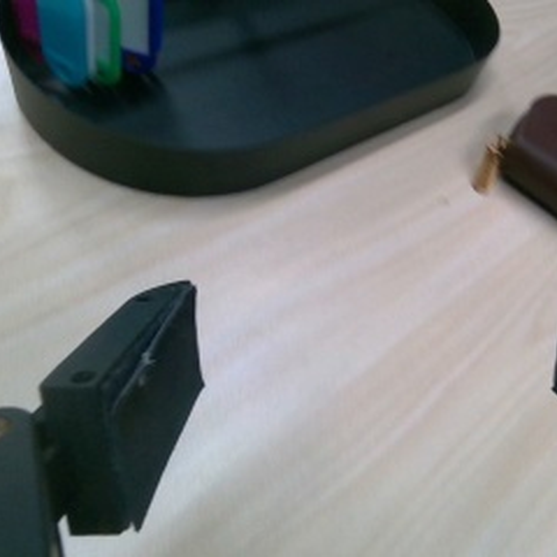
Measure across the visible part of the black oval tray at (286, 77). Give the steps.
Real size ≈ 22.6 cm
Edges: (17, 97), (453, 97)
Apparent size = 453 − 17 = 436 px
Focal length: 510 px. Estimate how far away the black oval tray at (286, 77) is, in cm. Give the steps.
Distance from the camera = focal length × real size ÷ apparent size = 510 × 22.6 ÷ 436 = 26.4 cm
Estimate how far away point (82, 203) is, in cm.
20.3
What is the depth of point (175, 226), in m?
0.209
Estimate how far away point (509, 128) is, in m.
0.317
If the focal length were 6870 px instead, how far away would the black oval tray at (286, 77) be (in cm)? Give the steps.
Distance from the camera = focal length × real size ÷ apparent size = 6870 × 22.6 ÷ 436 = 356.1 cm
